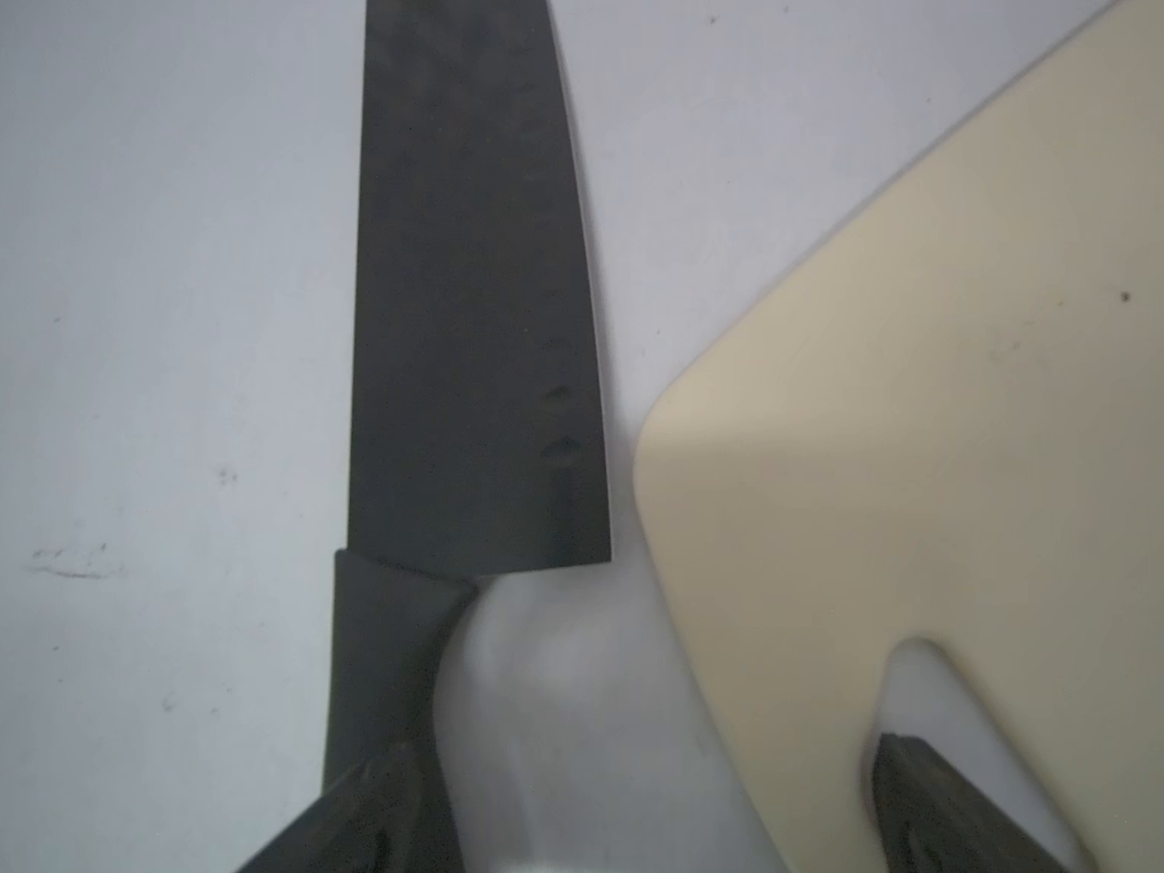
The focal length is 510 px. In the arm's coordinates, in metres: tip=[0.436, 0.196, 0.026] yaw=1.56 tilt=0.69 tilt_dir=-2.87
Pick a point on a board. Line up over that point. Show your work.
Board: pixel (981, 393)
Spot straight below the gripper: (618, 730)
Error right in the image ≈ 0.074 m
Error up in the image ≈ 0.065 m
Image right, in the arm's axes = (cos(yaw), sin(yaw)) = (cos(1.56), sin(1.56)) = (0.011, 1.000)
Image up, in the arm's axes = (-sin(yaw), cos(yaw)) = (-1.000, 0.011)
Move = error right · image right + error up · image up = 0.074 · (0.011, 1.000) + 0.065 · (-1.000, 0.011) = (-0.064, 0.075) m
Goal = tip + move = (0.436, 0.196) + (-0.064, 0.075) = (0.372, 0.271) m
Distance to move = √((-0.064)² + 0.075²) = 0.099 m
Already lined up (within 0.02 m)? 0.099 ≥ 0.02, so no
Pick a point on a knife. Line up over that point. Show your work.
Knife: pixel (473, 313)
Spot straight below the gripper: (618, 730)
Error right in the image ≈ -0.036 m
Error up in the image ≈ 0.091 m
Image right, in the arm's axes = (cos(yaw), sin(yaw)) = (cos(1.56), sin(1.56)) = (0.011, 1.000)
Image up, in the arm's axes = (-sin(yaw), cos(yaw)) = (-1.000, 0.011)
Move = error right · image right + error up · image up = -0.036 · (0.011, 1.000) + 0.091 · (-1.000, 0.011) = (-0.091, -0.035) m
Goal = tip + move = (0.436, 0.196) + (-0.091, -0.035) = (0.345, 0.161) m
Distance to move = √((-0.091)² + (-0.035)²) = 0.097 m
Already lined up (within 0.02 m)? 0.097 ≥ 0.02, so no
